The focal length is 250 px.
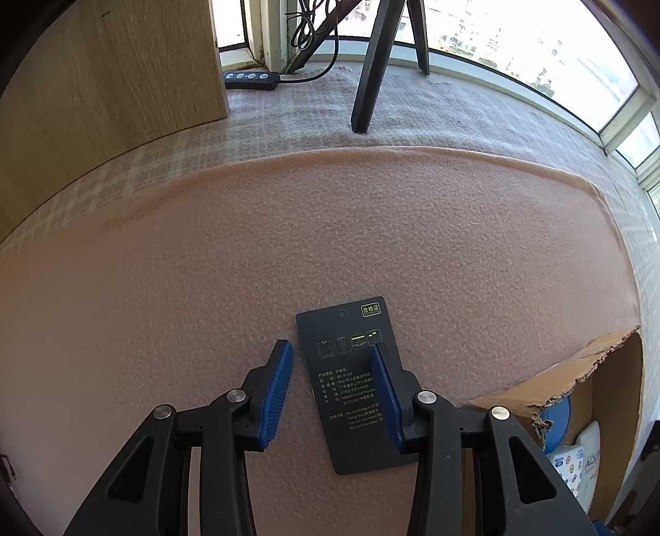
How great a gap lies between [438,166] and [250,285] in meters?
0.164

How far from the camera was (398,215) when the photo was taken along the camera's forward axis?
0.511 feet

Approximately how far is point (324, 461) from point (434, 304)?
0.107m

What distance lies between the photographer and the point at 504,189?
177mm

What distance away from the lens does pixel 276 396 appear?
8.5 centimetres

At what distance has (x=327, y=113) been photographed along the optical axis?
0.188 m

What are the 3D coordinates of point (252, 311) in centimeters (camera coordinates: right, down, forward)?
(-4.2, 1.6, 13.1)

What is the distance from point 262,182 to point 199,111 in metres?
0.110

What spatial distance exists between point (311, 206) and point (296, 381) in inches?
4.03

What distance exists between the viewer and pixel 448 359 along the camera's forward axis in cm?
13.0

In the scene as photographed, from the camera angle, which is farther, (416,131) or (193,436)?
(416,131)

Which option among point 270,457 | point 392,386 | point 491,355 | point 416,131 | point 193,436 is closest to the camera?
point 193,436

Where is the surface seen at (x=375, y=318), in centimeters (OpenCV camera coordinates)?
(2.3, 1.9, 13.4)

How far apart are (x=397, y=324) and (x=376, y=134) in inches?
5.97

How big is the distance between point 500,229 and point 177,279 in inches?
8.98

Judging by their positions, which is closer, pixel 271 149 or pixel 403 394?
pixel 403 394

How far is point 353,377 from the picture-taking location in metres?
0.123

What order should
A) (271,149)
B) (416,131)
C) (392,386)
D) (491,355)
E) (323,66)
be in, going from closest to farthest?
(392,386) < (491,355) < (271,149) < (416,131) < (323,66)

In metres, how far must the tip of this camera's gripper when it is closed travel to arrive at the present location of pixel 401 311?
0.043

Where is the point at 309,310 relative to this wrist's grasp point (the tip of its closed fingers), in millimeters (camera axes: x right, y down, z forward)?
(-12, -20, 3)

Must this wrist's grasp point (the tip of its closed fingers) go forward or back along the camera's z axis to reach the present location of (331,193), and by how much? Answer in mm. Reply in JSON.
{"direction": "forward", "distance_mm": 26}

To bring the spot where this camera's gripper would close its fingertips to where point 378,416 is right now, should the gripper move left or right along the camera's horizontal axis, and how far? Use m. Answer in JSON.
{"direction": "right", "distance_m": 0.025}

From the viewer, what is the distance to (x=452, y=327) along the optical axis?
5.37 inches

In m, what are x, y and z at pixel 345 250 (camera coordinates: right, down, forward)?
(0.008, -0.018, 0.145)

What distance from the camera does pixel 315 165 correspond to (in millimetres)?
163

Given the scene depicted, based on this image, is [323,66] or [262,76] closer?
[262,76]

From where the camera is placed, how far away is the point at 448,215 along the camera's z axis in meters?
0.160
